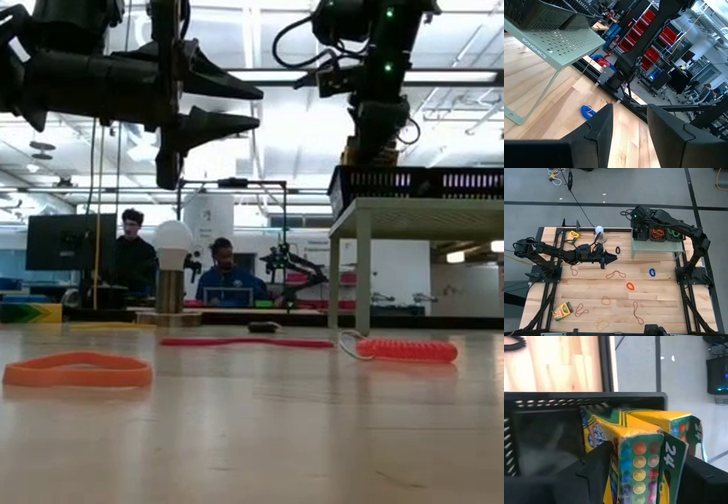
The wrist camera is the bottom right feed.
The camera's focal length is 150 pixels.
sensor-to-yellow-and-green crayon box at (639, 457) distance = 3.2 inches.
